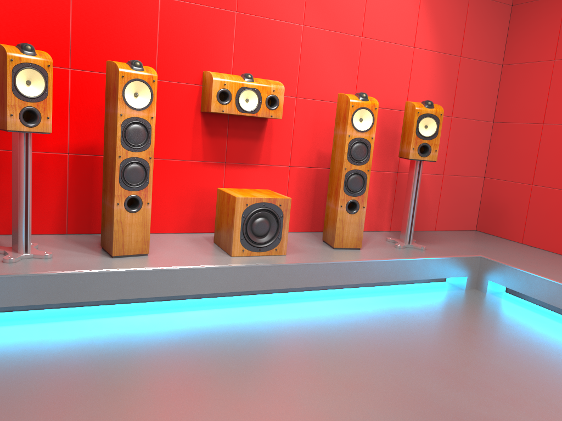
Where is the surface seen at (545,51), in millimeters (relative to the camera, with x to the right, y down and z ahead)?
(2135, -1288, 3932)

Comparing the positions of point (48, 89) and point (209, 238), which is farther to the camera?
point (209, 238)

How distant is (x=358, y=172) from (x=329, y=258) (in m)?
0.62

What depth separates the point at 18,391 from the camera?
5.75 feet

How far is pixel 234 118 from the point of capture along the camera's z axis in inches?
132

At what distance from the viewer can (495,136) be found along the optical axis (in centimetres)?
435

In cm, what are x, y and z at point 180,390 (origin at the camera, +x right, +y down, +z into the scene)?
(-38, 69, 186)

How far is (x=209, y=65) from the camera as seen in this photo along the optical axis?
3.20 meters

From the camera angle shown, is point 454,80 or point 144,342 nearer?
point 144,342

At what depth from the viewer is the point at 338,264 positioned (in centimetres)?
298

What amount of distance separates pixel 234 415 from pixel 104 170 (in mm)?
1581

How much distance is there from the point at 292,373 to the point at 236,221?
103cm

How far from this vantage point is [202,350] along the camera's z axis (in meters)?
2.20

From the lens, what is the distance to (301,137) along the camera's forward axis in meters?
3.59

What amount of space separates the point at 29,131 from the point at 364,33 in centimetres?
244

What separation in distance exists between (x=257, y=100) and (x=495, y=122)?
241 centimetres

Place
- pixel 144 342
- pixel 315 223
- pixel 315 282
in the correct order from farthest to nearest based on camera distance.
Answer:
1. pixel 315 223
2. pixel 315 282
3. pixel 144 342

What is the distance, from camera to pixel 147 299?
107 inches

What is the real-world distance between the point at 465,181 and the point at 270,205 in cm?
228

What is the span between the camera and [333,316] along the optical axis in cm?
276

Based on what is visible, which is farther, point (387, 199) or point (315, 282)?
point (387, 199)

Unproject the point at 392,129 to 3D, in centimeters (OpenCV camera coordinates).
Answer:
(90, -65, 392)

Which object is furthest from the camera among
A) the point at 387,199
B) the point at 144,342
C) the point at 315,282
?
the point at 387,199
